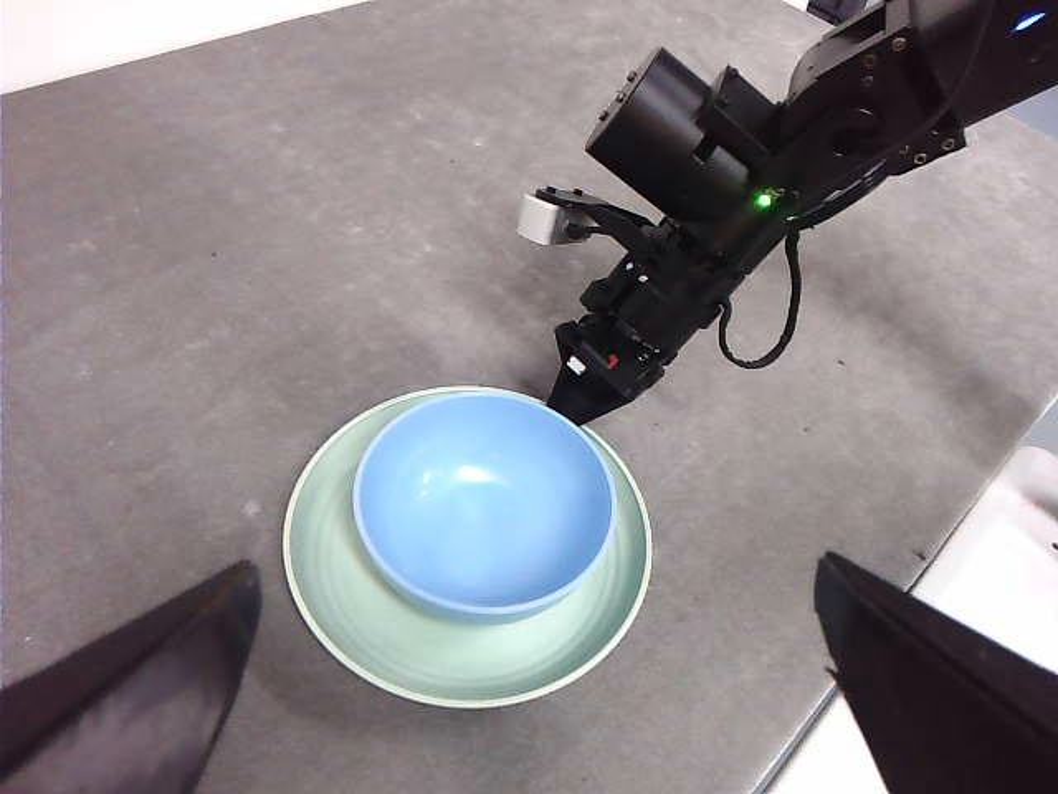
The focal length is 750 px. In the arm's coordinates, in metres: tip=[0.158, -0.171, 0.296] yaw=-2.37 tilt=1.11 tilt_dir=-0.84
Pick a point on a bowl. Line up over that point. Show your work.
Bowl: pixel (483, 505)
Going straight down, the gripper lands: below the image
Error right in the image ~ -0.011 m
Error up in the image ~ 0.195 m
Image right, in the arm's axes = (cos(yaw), sin(yaw)) = (cos(-2.37), sin(-2.37)) = (-0.717, -0.697)
Image up, in the arm's axes = (-sin(yaw), cos(yaw)) = (0.697, -0.717)
Move = error right * image right + error up * image up = -0.011 * (-0.717, -0.697) + 0.195 * (0.697, -0.717) = (0.144, -0.132) m
Goal = tip + move = (0.158, -0.171) + (0.144, -0.132) = (0.302, -0.303) m
Distance to move = sqrt(0.144**2 + (-0.132)**2) = 0.195 m
Already lined up (within 0.02 m)? 0.195 >= 0.02, so no
